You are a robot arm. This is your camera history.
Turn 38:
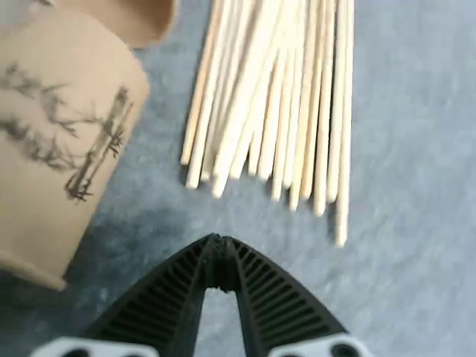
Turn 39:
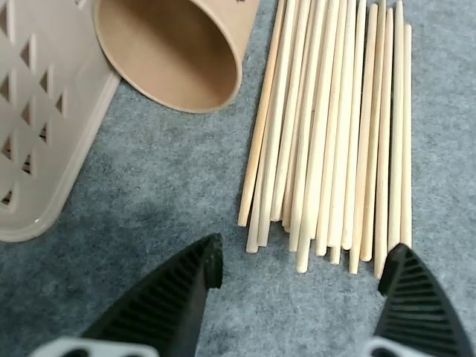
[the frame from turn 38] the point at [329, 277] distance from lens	16.3 centimetres
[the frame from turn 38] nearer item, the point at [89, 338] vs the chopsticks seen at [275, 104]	The point at [89, 338]
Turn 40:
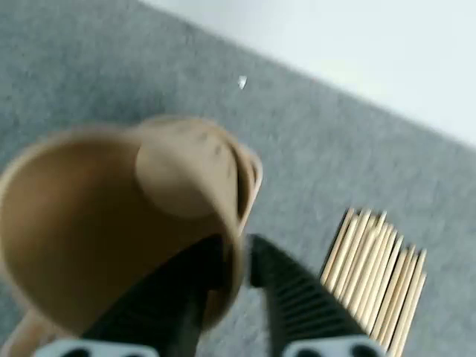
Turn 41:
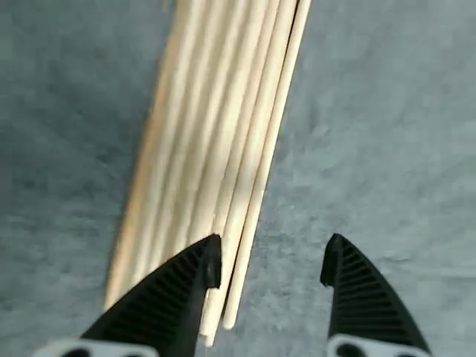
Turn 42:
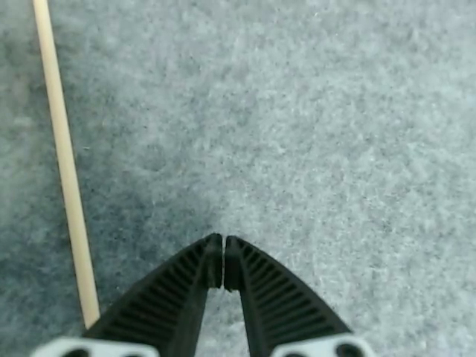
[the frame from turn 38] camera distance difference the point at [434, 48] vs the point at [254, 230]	7.1 centimetres
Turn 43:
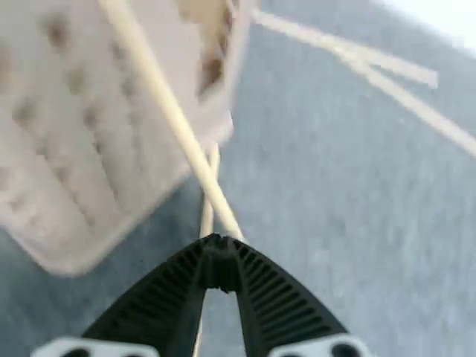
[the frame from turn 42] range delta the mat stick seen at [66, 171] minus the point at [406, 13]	-4.6 centimetres
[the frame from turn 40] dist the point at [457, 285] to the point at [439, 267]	2.5 centimetres
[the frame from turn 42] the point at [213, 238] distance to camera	12.1 centimetres
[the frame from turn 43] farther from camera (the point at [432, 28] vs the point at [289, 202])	The point at [432, 28]
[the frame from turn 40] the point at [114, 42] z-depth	38.2 centimetres
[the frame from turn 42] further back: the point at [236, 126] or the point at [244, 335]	The point at [236, 126]
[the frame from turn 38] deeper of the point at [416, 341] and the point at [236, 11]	The point at [236, 11]
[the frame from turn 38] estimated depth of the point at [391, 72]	21.5 centimetres
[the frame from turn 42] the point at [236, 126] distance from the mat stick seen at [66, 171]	7.4 centimetres
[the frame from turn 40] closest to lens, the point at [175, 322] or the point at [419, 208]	The point at [175, 322]
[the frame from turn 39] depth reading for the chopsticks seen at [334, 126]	19.5 centimetres
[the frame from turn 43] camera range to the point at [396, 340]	19.4 centimetres
